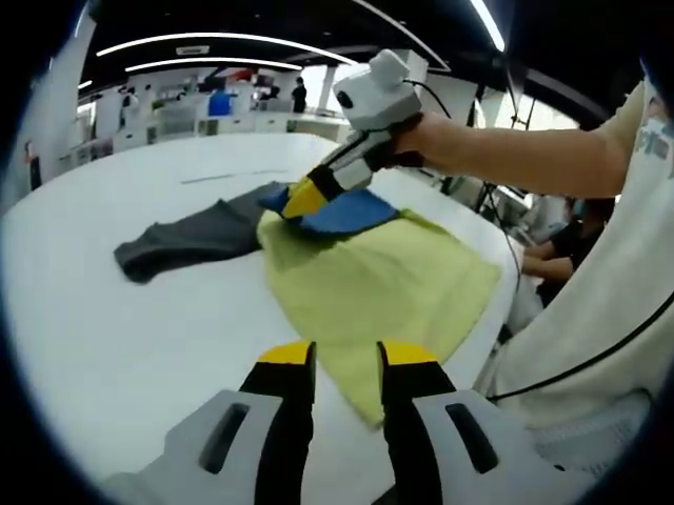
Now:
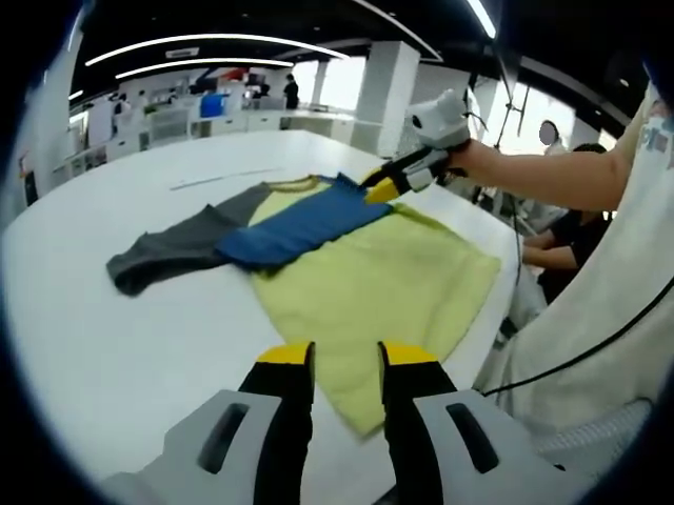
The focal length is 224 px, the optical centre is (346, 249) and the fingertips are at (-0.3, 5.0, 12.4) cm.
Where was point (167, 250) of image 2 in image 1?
[178, 241]
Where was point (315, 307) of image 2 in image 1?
[323, 304]
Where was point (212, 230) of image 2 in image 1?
[223, 224]
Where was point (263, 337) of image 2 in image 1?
[274, 329]
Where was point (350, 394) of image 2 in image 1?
[359, 385]
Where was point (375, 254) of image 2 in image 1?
[379, 256]
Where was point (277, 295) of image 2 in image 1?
[287, 289]
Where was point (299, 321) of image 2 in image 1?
[308, 317]
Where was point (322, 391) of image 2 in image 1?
[333, 382]
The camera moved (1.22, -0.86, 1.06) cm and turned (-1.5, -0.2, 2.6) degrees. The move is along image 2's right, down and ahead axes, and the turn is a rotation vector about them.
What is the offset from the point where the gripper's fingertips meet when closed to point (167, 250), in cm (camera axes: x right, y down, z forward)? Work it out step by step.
Match in image 1: (178, 241)
Lens distortion: too large to triangulate
Estimated depth ≈ 21.9 cm
Right of the camera ≈ -22.7 cm
Down from the camera ≈ 0.2 cm
Offset = (right, down, depth) - fingertips = (-22.7, 0.2, 21.9) - (-0.3, 5.0, 12.4) = (-22.4, -4.8, 9.5) cm
Between the fingers? no
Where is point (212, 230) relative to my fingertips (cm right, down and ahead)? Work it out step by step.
Match in image 1: (223, 224)
Lens distortion: too large to triangulate
Estimated depth ≈ 28.1 cm
Right of the camera ≈ -19.3 cm
Down from the camera ≈ -2.6 cm
Offset = (right, down, depth) - fingertips = (-19.3, -2.6, 28.1) - (-0.3, 5.0, 12.4) = (-19.0, -7.6, 15.7) cm
Between the fingers? no
